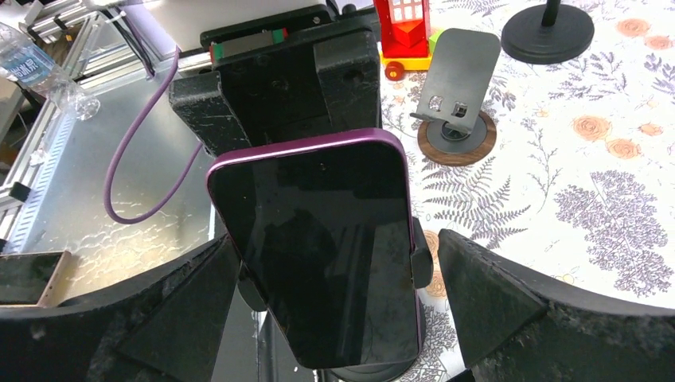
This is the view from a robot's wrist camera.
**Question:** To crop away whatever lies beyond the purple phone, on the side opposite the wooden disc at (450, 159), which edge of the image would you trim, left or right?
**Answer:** left

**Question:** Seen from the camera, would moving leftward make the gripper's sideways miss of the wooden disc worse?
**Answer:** yes

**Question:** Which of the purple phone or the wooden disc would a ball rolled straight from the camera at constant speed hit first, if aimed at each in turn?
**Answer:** the purple phone

